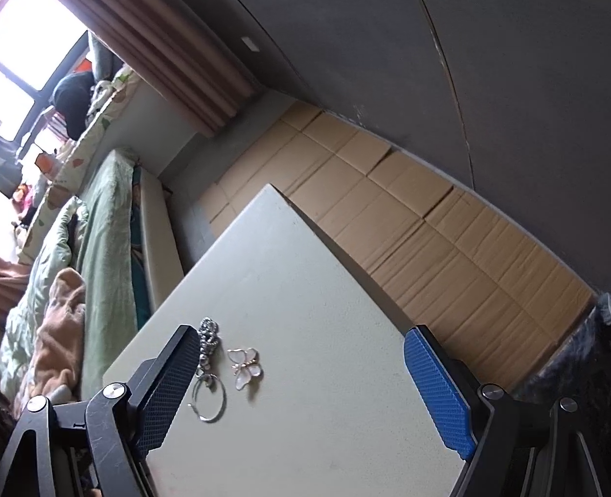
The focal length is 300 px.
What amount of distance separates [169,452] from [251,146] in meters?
1.311

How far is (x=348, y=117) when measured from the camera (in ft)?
3.312

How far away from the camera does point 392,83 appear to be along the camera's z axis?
0.582m

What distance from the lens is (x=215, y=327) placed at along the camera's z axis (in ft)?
0.993

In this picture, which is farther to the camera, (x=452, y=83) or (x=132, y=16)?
(x=132, y=16)

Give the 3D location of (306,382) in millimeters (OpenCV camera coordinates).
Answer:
(1, 104, 220)

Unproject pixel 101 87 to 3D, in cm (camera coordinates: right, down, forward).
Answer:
(-120.9, -96.1, 130.3)

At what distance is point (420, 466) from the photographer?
14.4 cm

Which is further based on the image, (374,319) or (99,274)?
(99,274)

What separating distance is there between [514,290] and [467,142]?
0.320 metres

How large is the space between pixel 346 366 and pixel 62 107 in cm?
214.7

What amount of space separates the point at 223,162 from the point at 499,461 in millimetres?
1537

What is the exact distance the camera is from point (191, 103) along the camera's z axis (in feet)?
4.470

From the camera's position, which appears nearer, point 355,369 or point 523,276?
point 355,369

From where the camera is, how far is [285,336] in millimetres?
250

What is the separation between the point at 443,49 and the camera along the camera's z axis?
36.2 centimetres

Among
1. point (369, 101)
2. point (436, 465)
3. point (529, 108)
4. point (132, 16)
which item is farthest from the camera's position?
point (132, 16)

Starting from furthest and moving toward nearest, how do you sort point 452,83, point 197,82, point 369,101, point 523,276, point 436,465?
point 197,82
point 369,101
point 523,276
point 452,83
point 436,465

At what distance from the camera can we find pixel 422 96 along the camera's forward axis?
532 mm

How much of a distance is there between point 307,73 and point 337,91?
0.158 m

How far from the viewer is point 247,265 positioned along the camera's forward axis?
1.036 ft

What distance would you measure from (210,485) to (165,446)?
8.7cm

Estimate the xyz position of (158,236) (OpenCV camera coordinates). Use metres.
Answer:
(-0.554, -0.045, 1.042)
